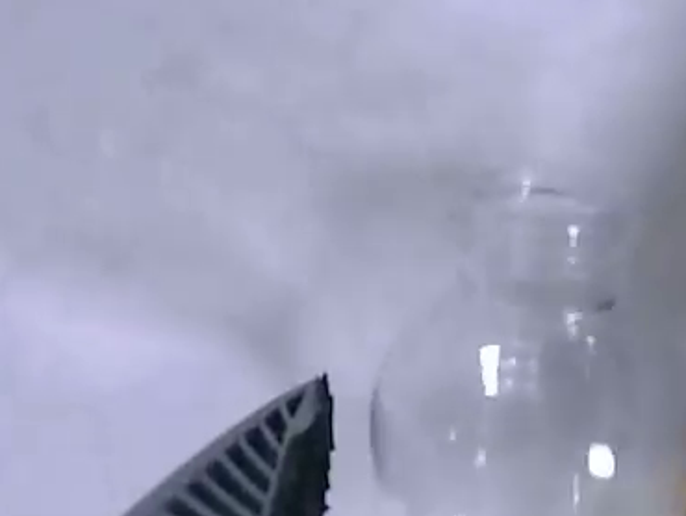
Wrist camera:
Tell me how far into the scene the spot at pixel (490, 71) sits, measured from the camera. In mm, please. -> 115
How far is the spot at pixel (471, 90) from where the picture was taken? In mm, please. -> 116
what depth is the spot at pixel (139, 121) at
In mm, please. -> 121
